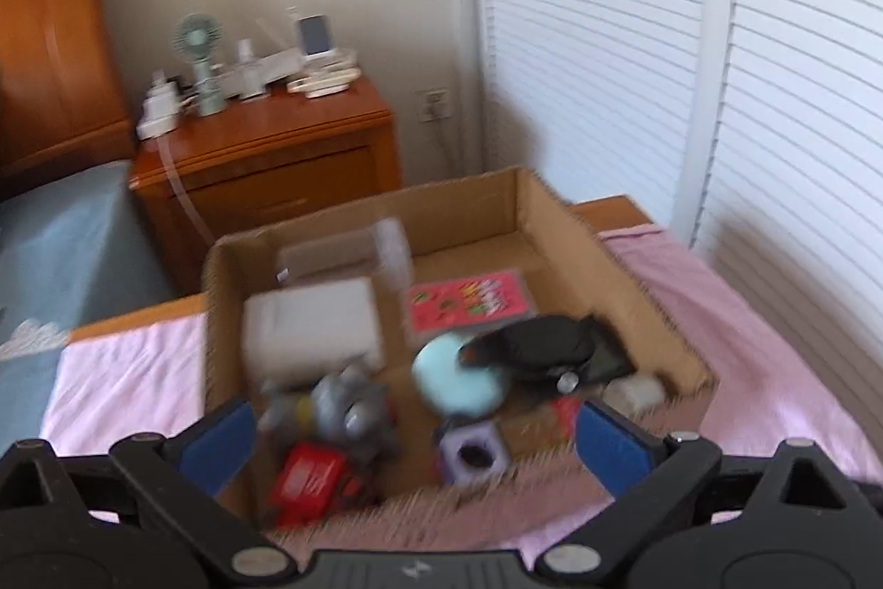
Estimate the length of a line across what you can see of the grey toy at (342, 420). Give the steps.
Real size: about 6.6 cm
Edge pixels: (276, 448), (389, 402)
Size in the image = sqrt((389 - 276)^2 + (448 - 402)^2) = 122 px
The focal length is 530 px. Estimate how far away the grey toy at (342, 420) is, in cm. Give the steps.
Distance from the camera = focal length * real size / size in the image = 530 * 6.6 / 122 = 28.7 cm
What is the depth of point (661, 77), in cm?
66.9
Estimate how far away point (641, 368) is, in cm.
30.0
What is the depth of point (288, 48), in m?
1.123
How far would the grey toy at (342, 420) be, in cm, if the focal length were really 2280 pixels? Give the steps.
Distance from the camera = focal length * real size / size in the image = 2280 * 6.6 / 122 = 123.3 cm
